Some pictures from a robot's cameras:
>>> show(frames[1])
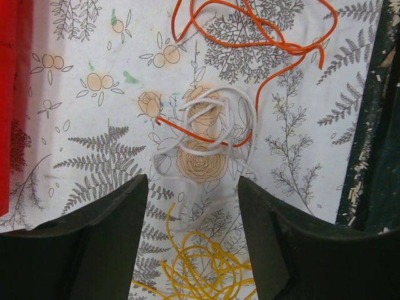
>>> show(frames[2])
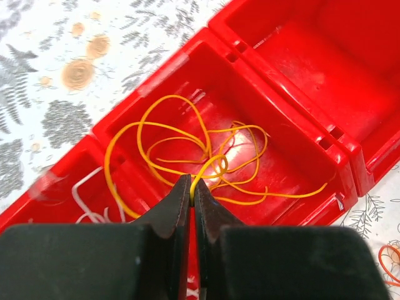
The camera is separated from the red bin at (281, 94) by 17.0 centimetres.
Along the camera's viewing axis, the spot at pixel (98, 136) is 18.3 centimetres out.
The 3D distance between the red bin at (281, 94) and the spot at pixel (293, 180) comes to 9.7 centimetres.
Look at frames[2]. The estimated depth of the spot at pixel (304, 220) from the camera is 18.7 centimetres.
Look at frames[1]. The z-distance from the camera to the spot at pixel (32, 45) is 17.6 centimetres.
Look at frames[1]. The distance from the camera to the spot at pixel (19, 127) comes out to 19.1 centimetres.
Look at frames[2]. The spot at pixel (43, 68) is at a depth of 29.3 centimetres.
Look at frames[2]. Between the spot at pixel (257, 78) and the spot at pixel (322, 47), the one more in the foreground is the spot at pixel (257, 78).
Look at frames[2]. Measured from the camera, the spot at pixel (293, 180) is 23.1 centimetres away.
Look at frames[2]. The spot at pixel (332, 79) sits 24.1 centimetres from the camera.
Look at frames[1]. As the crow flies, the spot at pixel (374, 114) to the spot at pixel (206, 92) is 13.4 centimetres.
